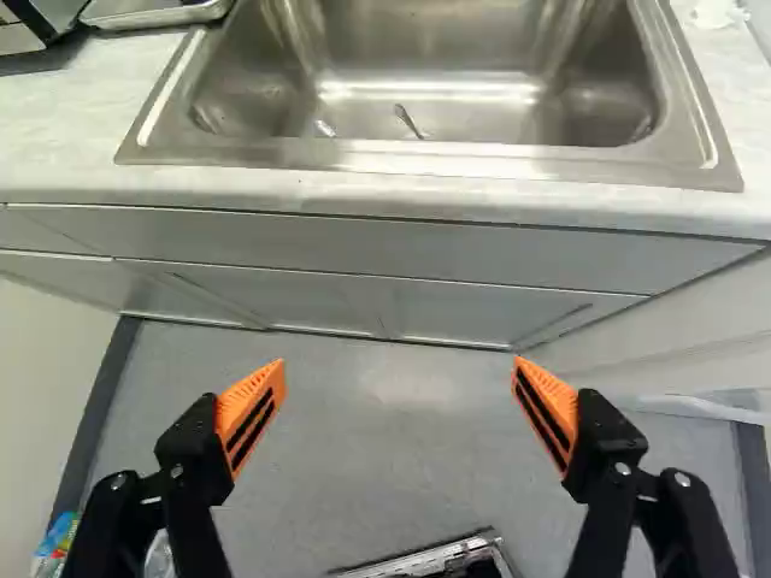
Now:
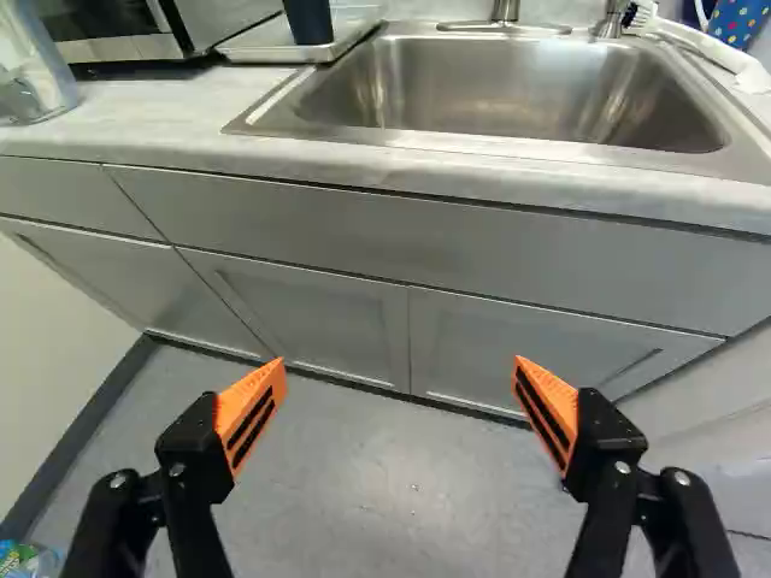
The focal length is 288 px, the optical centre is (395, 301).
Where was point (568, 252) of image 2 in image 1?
[497, 250]
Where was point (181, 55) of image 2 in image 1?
[41, 44]
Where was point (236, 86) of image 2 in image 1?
[118, 73]
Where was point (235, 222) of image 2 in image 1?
[168, 240]
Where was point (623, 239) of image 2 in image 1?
[544, 240]
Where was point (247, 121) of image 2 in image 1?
[139, 140]
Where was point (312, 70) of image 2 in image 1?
[202, 34]
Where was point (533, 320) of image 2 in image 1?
[479, 292]
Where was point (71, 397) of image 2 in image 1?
[75, 387]
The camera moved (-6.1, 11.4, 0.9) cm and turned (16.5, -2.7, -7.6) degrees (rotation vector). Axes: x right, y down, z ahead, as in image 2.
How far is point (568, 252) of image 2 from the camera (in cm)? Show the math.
Same point in image 1: (497, 250)
Lens distortion: small
With the camera's turn undone = (497, 250) rotated by (-16.5, 2.7, 7.6) degrees = (513, 348)
Parallax in y = 348 − 252 = 96 px
Pixels from centre = 348 − 301 = 47 px
Depth = (focal length × move down − pixels from centre × move ahead) ÷ parallax = (288 × 11.4 − 47 × 0.9) ÷ 96 = (3283.2 − 42.3) ÷ 96 = 3240.9 ÷ 96 = 33.8 cm
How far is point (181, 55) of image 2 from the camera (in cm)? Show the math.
Same point in image 1: (41, 44)
Lens distortion: too large to triangulate
Estimated depth ≈ 45.2 cm
